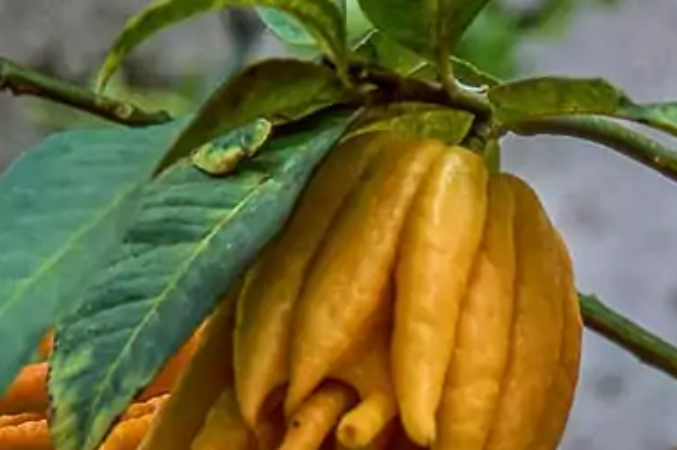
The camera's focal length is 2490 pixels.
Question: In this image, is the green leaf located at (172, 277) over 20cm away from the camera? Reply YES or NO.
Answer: YES.

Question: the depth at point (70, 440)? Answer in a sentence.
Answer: Its depth is about 54cm.

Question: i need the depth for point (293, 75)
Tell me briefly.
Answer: Roughly 55cm.

